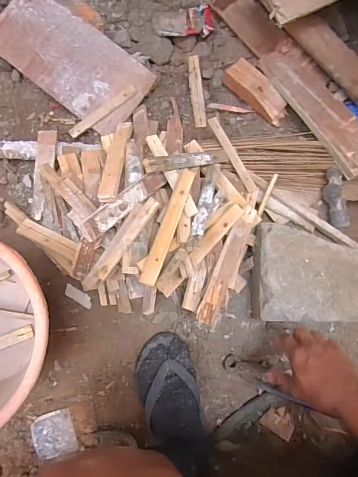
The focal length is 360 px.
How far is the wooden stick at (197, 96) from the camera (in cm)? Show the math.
Opposite edges: (192, 55), (201, 128)
Actual span ≈ 15.2 cm
Span in the image = √((201 - 192)² + (128 - 55)²) = 74 px
Depth = focal length × actual span / span in the image = 360 × 15.2 / 74 = 73.9 cm
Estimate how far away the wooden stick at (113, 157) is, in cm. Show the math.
Opposite edges: (123, 122), (105, 201)
Actual span ≈ 13.7 cm
Span in the image = √((123 - 105)² + (201 - 122)²) = 81 px
Depth = focal length × actual span / span in the image = 360 × 13.7 / 81 = 60.9 cm
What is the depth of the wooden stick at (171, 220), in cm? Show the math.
Opposite edges: (190, 170), (145, 285)
Actual span ≈ 19.3 cm
Span in the image = √((190 - 145)² + (285 - 170)²) = 123 px
Depth = focal length × actual span / span in the image = 360 × 19.3 / 123 = 56.5 cm
